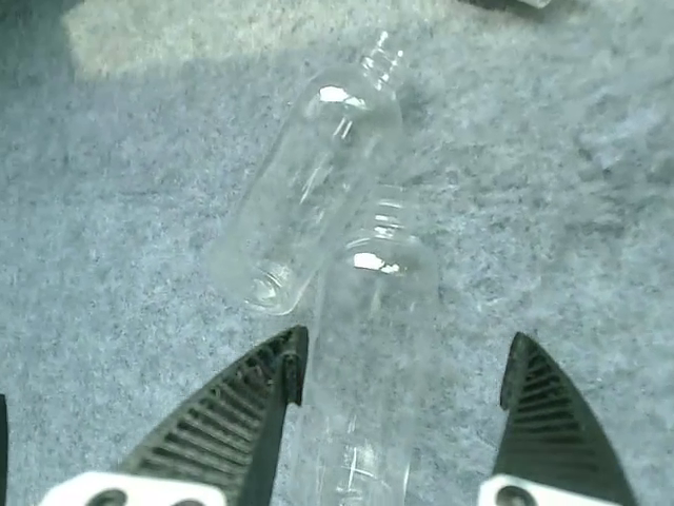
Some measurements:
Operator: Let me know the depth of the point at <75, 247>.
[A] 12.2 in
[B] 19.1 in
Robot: A
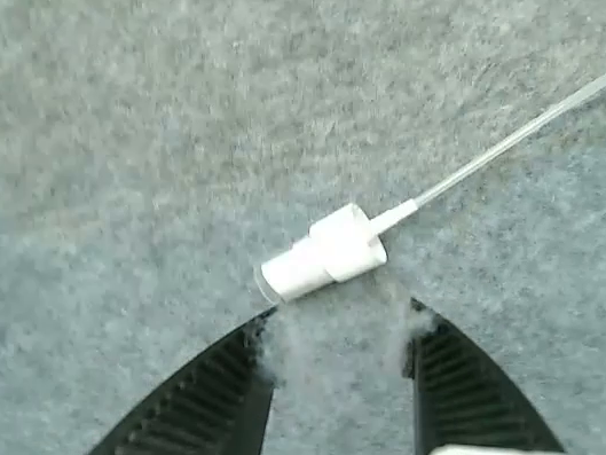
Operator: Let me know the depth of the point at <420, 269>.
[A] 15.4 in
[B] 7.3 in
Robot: B
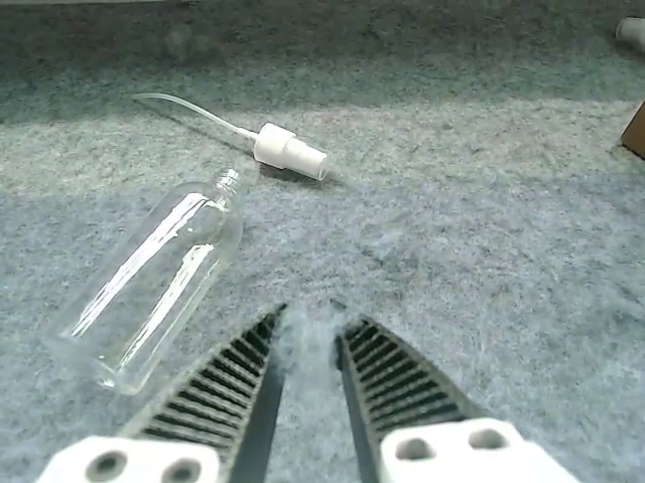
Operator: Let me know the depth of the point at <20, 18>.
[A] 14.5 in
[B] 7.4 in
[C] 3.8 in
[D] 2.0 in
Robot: A
